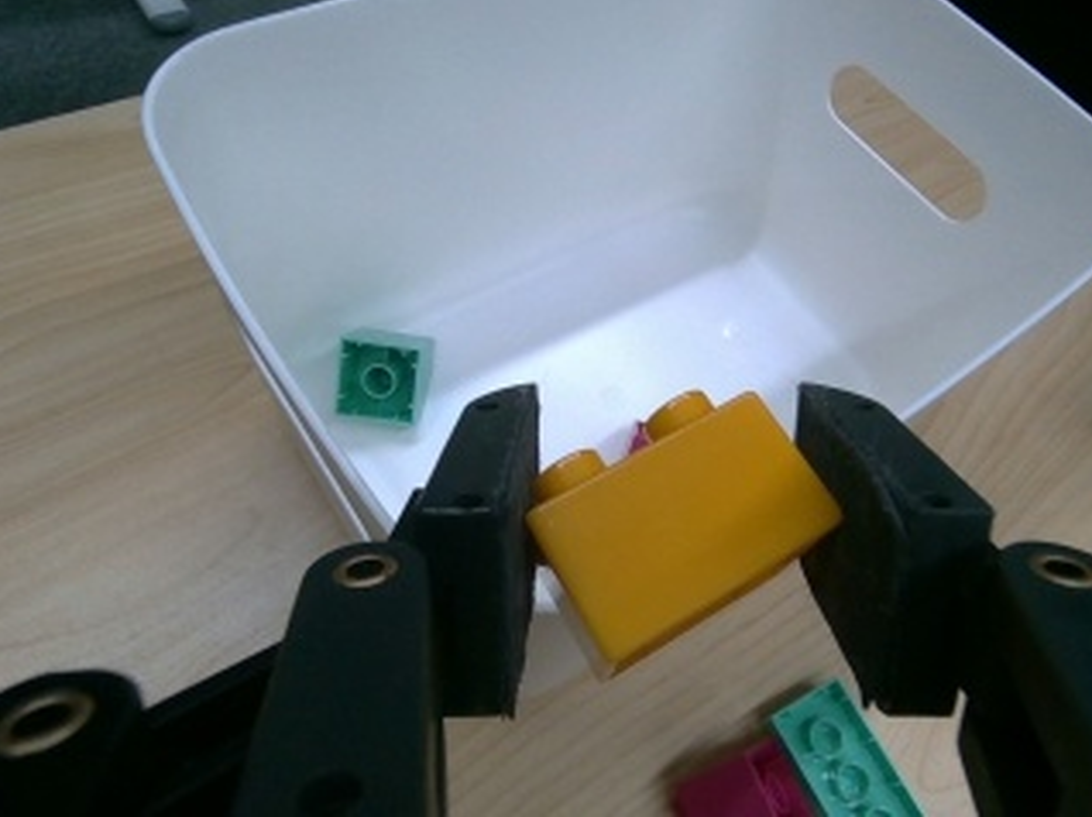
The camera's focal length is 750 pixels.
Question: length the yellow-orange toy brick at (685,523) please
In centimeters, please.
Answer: It comes to about 3.3 centimeters.

